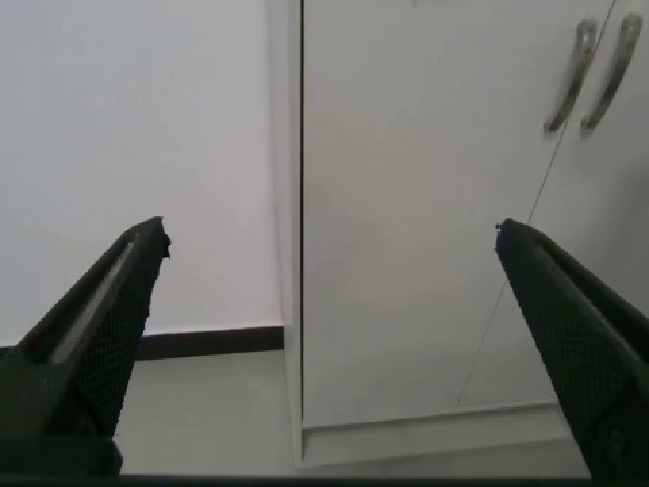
depth order point x=322, y=392 vs point x=217, y=434 - farther: Point x=217, y=434.
camera range to point x=102, y=64: 23.0 in.
nearer item, point x=56, y=169 vs point x=640, y=108: Point x=640, y=108.
distance camera to point x=463, y=282: 21.3 in.
point x=184, y=410 depth: 33.1 in.
3D dist point x=322, y=392 to point x=184, y=410: 14.2 in.
